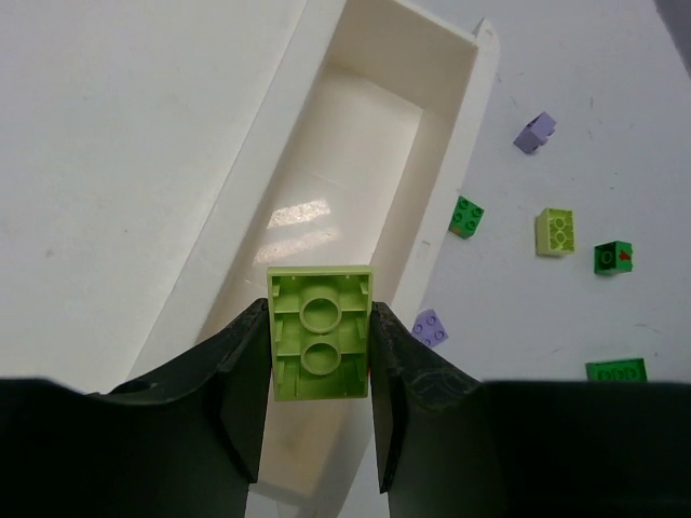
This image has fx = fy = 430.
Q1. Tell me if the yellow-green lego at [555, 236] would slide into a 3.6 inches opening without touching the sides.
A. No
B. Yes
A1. B. Yes

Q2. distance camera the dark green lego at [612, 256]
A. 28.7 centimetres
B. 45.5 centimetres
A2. B. 45.5 centimetres

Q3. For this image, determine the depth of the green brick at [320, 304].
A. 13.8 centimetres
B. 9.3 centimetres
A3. A. 13.8 centimetres

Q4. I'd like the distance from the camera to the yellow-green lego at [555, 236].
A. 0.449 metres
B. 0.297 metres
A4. A. 0.449 metres

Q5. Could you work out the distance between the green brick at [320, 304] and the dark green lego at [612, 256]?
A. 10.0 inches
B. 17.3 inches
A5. B. 17.3 inches

